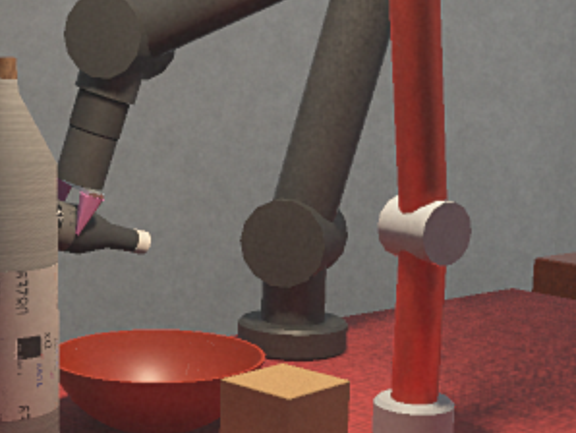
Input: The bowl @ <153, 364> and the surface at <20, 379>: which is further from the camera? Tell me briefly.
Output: The bowl @ <153, 364>, it's more distant.
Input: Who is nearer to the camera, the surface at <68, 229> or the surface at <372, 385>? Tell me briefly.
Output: The surface at <372, 385> is closer to the camera.
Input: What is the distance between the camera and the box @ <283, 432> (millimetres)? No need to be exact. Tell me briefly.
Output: About 738 mm from the camera.
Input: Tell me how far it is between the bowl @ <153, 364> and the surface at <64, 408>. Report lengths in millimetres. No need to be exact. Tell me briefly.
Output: 96 mm
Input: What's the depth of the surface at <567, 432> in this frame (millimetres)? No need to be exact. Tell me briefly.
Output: 934 mm.
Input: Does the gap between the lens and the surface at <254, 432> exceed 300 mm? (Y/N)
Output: Y
